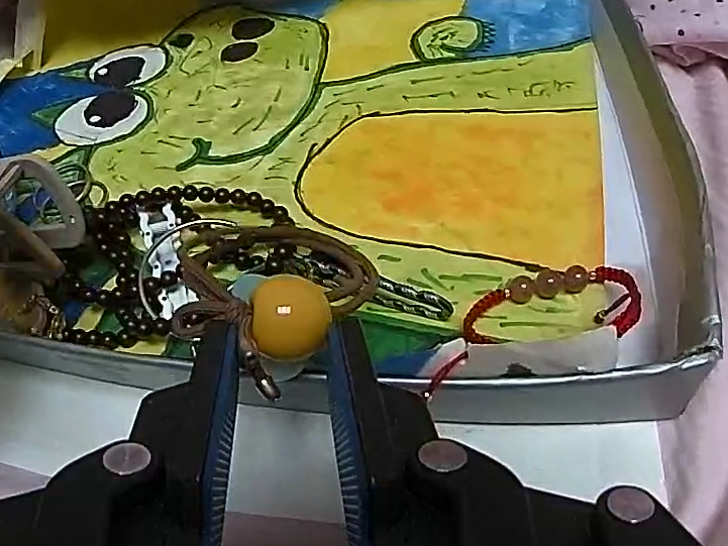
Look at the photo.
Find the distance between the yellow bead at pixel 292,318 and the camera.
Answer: about 121 millimeters
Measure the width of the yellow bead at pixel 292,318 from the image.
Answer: about 16 millimeters
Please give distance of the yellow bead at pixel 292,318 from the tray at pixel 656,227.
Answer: about 130 millimeters
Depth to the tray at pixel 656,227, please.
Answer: about 173 millimeters
